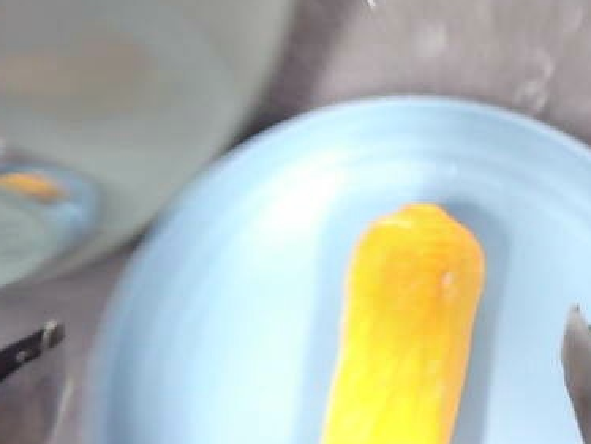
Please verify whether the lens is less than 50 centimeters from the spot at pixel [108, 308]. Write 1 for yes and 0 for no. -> 1
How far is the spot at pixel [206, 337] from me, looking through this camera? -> It's roughly 26.5 centimeters from the lens.
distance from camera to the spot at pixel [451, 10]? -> 27.6 centimeters, roughly.
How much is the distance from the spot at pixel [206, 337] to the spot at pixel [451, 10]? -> Straight line: 15.7 centimeters.
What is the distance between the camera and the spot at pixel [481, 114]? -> I'd estimate 23.5 centimeters.
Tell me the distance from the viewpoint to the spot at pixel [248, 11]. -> About 23.9 centimeters from the camera.
